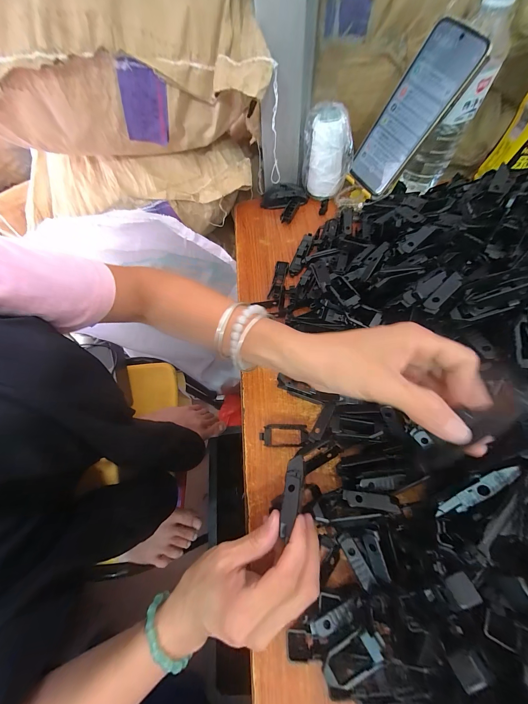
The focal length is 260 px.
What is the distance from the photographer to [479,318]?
0.226 meters

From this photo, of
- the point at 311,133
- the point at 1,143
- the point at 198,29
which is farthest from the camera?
the point at 1,143

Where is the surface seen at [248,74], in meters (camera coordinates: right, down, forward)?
(-0.017, -0.310, 0.286)

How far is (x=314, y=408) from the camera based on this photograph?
0.291 metres

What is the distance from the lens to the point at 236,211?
455 mm

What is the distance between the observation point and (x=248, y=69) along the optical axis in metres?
0.291

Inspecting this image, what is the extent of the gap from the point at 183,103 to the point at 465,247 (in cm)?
39.7

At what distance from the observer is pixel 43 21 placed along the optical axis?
0.271 meters

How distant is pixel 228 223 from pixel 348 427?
0.555 meters

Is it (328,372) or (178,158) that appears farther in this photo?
(178,158)

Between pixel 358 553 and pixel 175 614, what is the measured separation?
150 millimetres

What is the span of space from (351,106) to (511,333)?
1.435 ft

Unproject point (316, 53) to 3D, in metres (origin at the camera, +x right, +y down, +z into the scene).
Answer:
(0.074, -0.421, 0.361)

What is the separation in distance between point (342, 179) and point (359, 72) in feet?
0.453

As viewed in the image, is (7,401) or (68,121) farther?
(68,121)

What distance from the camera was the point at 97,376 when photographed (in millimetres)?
241

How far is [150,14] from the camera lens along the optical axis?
281 mm

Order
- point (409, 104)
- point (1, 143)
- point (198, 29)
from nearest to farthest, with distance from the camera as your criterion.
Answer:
point (198, 29)
point (409, 104)
point (1, 143)

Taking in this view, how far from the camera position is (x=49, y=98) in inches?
12.57

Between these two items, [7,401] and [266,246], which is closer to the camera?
[7,401]

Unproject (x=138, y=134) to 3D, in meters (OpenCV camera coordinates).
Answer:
(-0.184, -0.319, 0.375)

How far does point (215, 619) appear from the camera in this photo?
171 mm

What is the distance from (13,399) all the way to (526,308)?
0.372m
